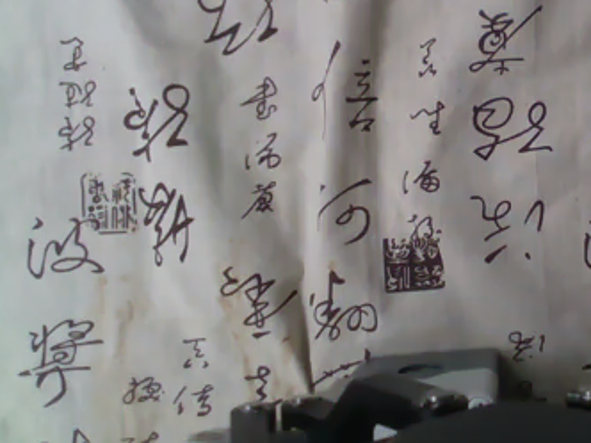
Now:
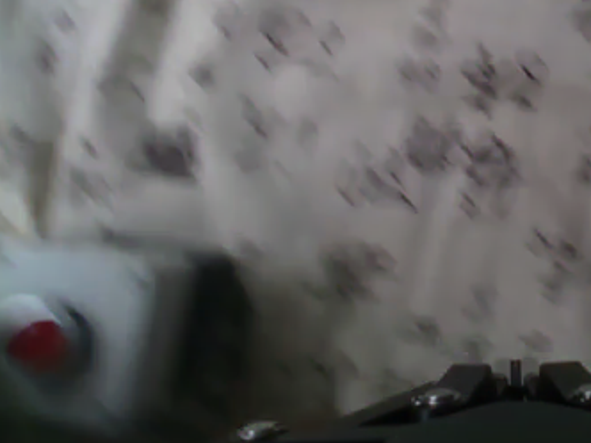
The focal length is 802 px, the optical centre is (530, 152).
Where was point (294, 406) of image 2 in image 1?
out of view
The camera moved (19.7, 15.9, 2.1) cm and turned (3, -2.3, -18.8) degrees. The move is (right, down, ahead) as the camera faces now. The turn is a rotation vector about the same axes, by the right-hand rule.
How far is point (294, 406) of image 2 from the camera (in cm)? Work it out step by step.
Same point in image 1: out of view, so can't triangulate
Estimated depth ≈ 38.2 cm
